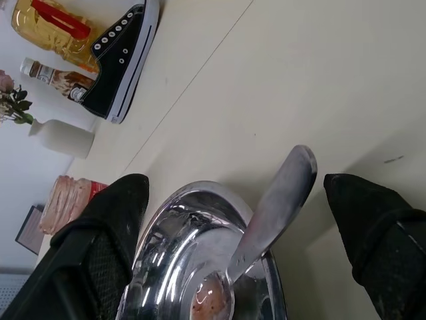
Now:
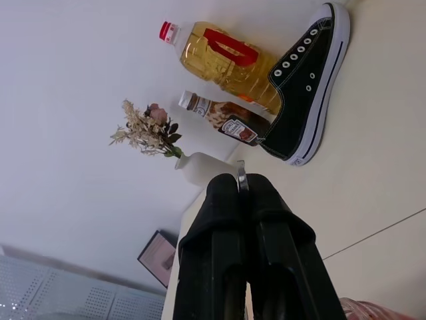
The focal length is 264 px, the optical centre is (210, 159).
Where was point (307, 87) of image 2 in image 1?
[121, 59]
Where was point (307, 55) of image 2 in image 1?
[122, 33]
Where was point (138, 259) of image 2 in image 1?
[16, 240]
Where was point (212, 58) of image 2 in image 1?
[48, 28]
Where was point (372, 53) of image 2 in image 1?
[163, 36]
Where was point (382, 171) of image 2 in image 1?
[145, 119]
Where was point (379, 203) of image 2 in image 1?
[139, 140]
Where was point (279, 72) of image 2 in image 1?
[99, 46]
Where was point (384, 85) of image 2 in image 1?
[160, 60]
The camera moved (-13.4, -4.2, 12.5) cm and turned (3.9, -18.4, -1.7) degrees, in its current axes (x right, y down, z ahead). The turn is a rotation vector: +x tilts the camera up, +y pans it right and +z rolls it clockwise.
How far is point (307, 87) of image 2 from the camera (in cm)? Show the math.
Match in image 1: (121, 59)
Lens distortion: small
Without the rotation = (121, 59) rotated by (-3.9, 18.4, 1.7) degrees = (212, 82)
Disparity in x = 212 - 307 = -95 px
Pixels from centre = 212 - 210 = 2 px
Depth = (focal length * move right - pixels from centre * move ahead) / disparity = (264 * (-13.4) - 2 * 12.5) / (-95) = (-3537.6 - 25) / (-95) = -3562.6 / (-95) = 37.5 cm
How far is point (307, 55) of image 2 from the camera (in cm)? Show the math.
Match in image 1: (122, 33)
Lens distortion: small
Without the rotation = (122, 33) rotated by (-3.9, 18.4, 1.7) degrees = (214, 59)
Disparity in x = 214 - 307 = -93 px
Pixels from centre = 214 - 210 = 4 px
Depth = (focal length * move right - pixels from centre * move ahead) / disparity = (264 * (-13.4) - 4 * 12.5) / (-93) = (-3537.6 - 50) / (-93) = -3587.6 / (-93) = 38.6 cm
